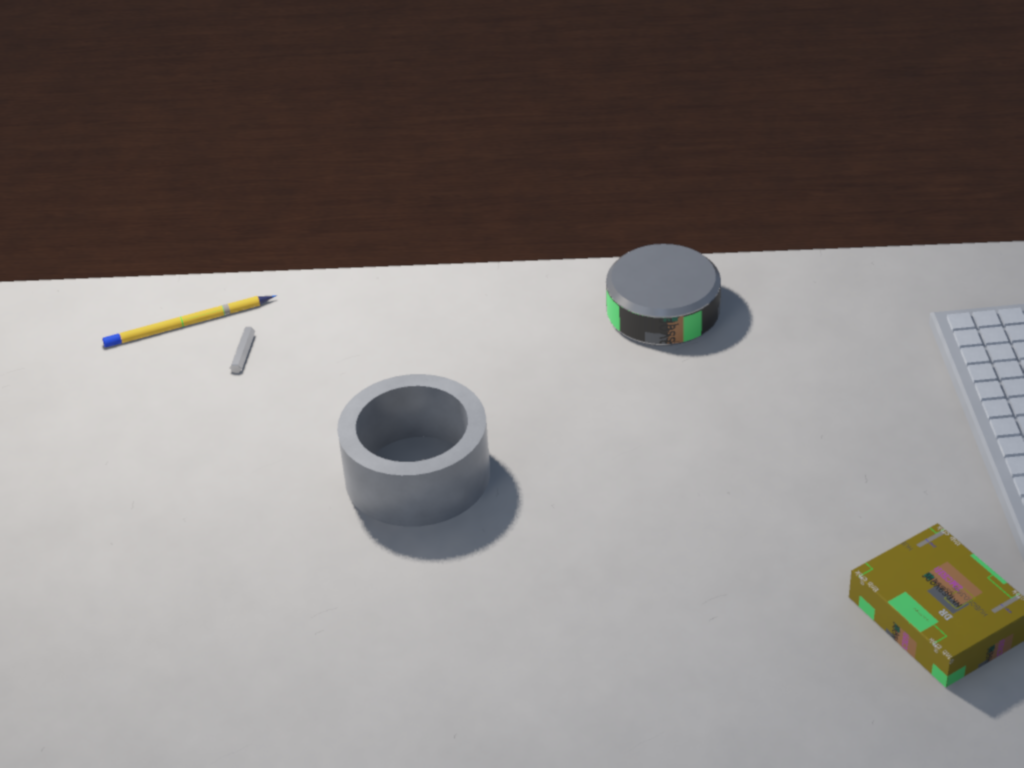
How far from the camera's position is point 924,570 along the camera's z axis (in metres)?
1.21

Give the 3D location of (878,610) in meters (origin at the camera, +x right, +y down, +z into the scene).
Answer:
(0.228, 0.141, 1.200)

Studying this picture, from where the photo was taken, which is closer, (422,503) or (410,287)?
(422,503)

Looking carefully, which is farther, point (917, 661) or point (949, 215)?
point (949, 215)

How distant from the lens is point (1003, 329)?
139.4 cm

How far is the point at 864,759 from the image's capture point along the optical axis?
113.2 cm

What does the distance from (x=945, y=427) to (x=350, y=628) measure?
43.7 centimetres

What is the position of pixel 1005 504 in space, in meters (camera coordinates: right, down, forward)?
(0.324, 0.079, 1.268)

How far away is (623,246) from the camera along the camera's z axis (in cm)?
274.7

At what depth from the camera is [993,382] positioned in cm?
134.7

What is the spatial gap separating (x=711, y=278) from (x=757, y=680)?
35.3cm

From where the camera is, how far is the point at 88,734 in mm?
1174

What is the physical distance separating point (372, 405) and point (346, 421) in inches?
1.06

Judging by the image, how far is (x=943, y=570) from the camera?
3.952 ft

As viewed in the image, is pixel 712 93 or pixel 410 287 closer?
pixel 410 287

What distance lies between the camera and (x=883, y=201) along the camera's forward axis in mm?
2797

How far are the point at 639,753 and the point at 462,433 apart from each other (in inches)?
11.29
